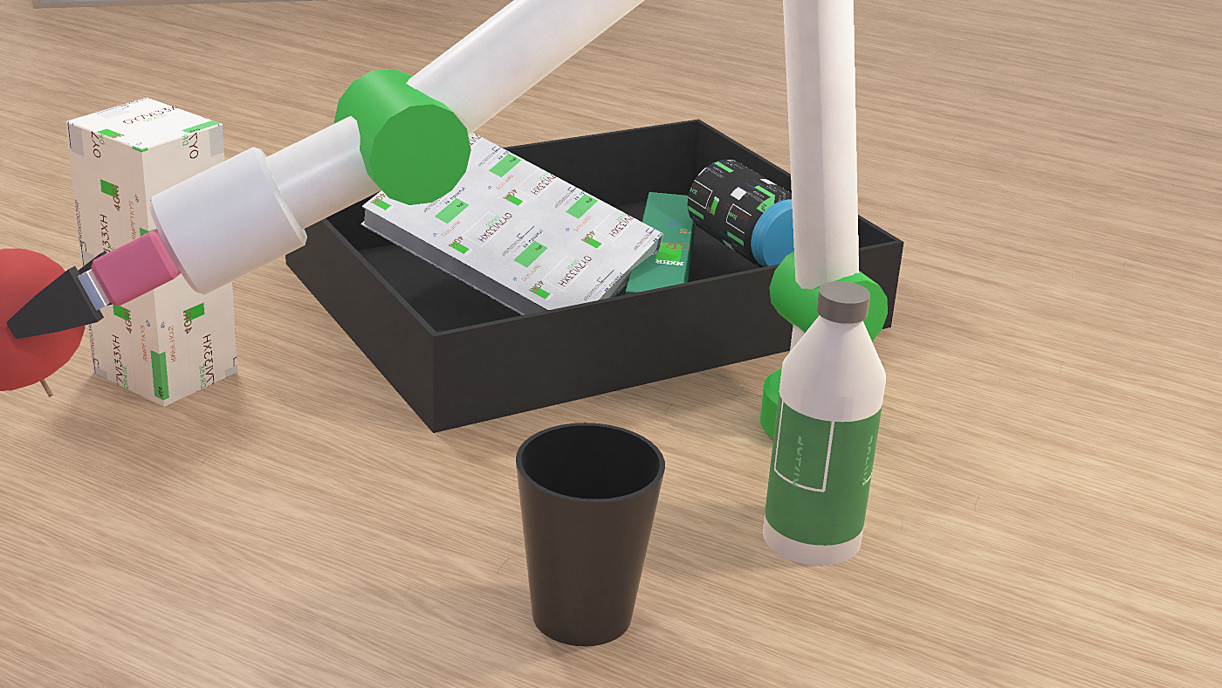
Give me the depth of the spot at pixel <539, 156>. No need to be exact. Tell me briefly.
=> I'd estimate 1.4 metres.
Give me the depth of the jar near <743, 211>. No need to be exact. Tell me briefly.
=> I'd estimate 1.3 metres.
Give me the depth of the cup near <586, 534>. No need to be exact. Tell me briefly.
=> I'd estimate 0.9 metres.
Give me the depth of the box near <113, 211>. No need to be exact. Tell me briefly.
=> I'd estimate 1.1 metres.
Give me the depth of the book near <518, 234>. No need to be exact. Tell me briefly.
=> I'd estimate 1.2 metres.
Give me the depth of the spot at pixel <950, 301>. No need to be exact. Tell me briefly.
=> I'd estimate 1.3 metres.
